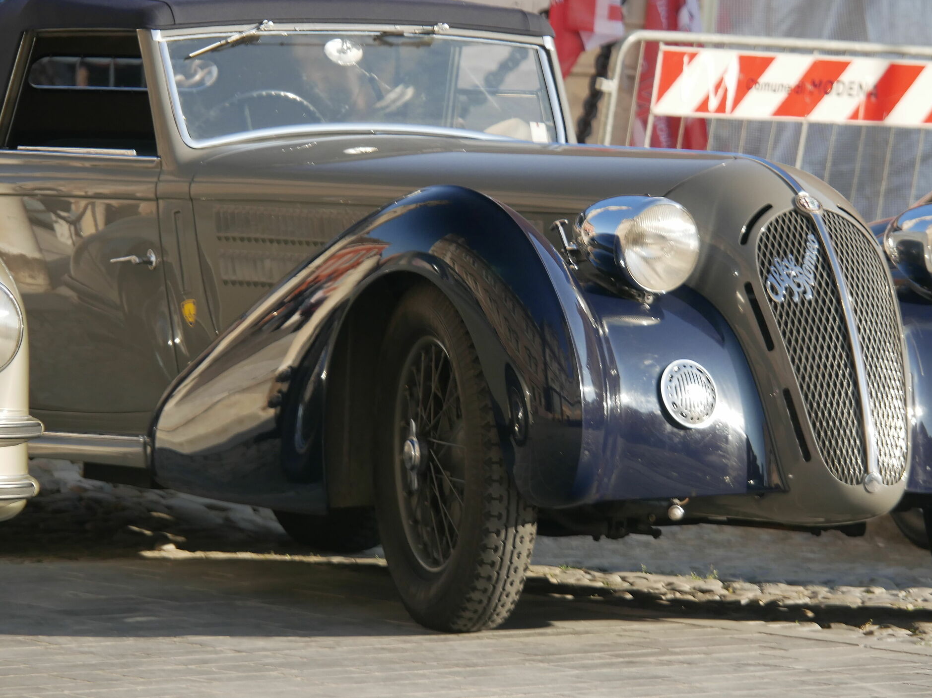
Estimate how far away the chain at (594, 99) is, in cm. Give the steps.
Edge pixels: (609, 43), (579, 143)
Real size ≈ 34.1 cm
Size in the image = sqrt((609 - 579)^2 + (143 - 43)^2) = 104 px
Focal length ≈ 9340 px
Distance = focal length * real size / size in the image = 9340 * 34.1 / 104 = 3062.4 cm
